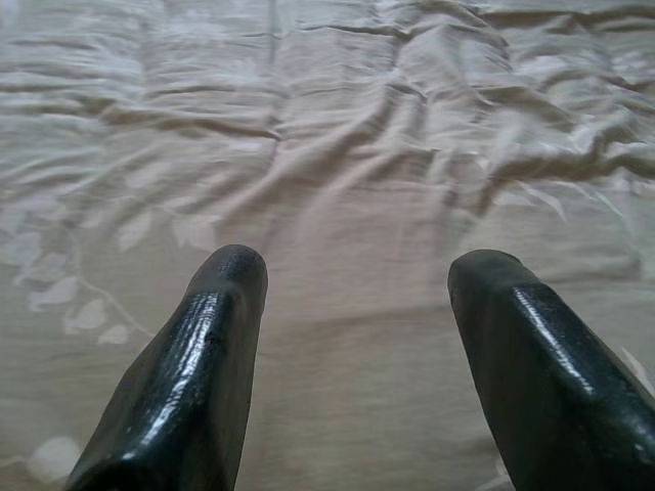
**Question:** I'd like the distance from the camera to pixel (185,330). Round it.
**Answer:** 0.06 meters

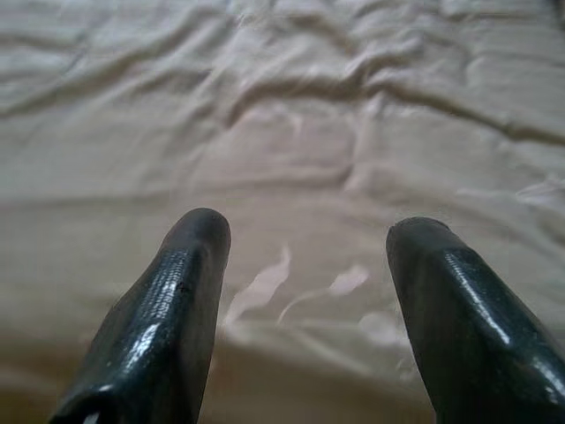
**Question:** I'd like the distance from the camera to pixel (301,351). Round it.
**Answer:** 0.24 meters

